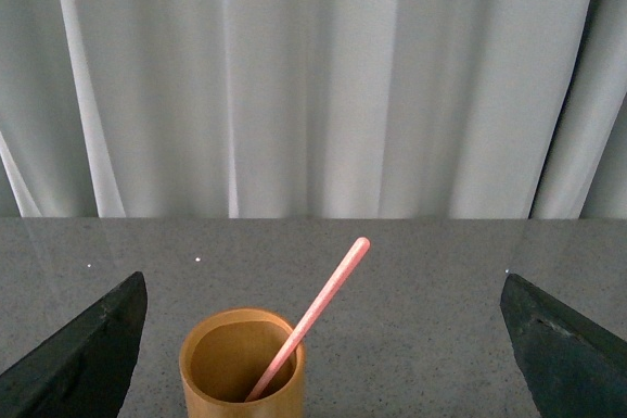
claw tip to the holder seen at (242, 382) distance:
26.7 centimetres
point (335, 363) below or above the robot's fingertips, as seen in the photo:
below
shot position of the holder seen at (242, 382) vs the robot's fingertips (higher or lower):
lower
